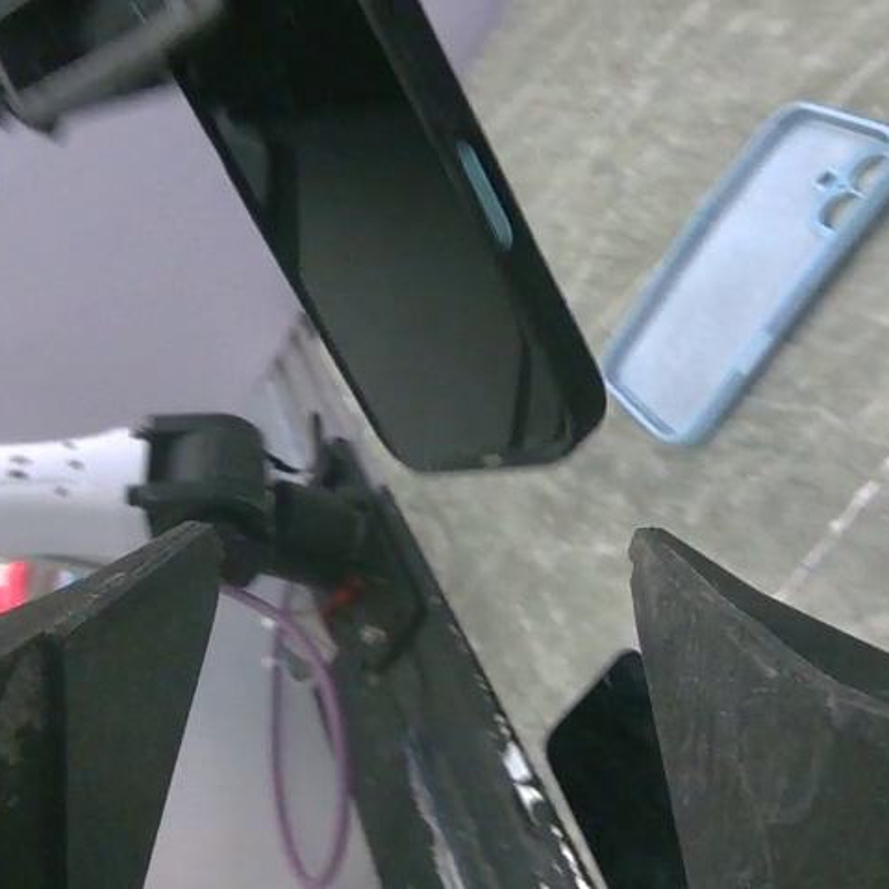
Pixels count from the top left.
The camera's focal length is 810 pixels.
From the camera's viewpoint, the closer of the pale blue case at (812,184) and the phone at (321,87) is the phone.
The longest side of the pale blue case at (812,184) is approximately 15.4 cm.
